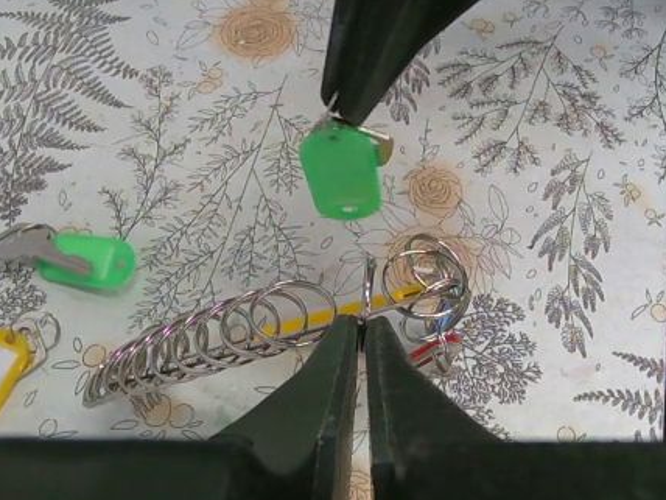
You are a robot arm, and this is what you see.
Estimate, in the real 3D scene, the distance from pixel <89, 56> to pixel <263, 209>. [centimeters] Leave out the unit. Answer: 13.9
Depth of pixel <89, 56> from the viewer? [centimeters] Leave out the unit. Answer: 33.2
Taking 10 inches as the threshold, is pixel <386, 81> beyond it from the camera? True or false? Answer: false
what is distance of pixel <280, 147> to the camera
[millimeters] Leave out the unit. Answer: 301
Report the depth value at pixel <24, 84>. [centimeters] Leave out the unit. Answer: 32.3
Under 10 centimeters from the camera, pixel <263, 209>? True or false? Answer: false
